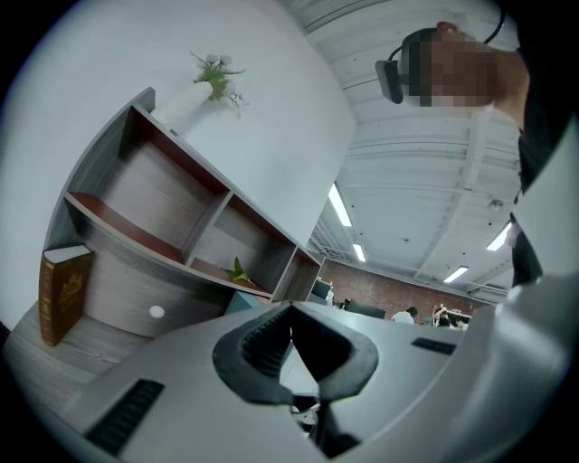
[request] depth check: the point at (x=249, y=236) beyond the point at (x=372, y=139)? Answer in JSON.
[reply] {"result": false}
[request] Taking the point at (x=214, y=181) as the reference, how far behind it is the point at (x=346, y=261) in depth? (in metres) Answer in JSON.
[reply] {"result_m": 4.67}
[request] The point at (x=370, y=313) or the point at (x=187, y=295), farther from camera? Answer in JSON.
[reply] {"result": "point at (x=370, y=313)"}
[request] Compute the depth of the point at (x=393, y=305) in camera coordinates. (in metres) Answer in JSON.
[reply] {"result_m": 3.43}
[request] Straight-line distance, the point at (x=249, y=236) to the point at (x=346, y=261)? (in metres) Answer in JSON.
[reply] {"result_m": 5.18}
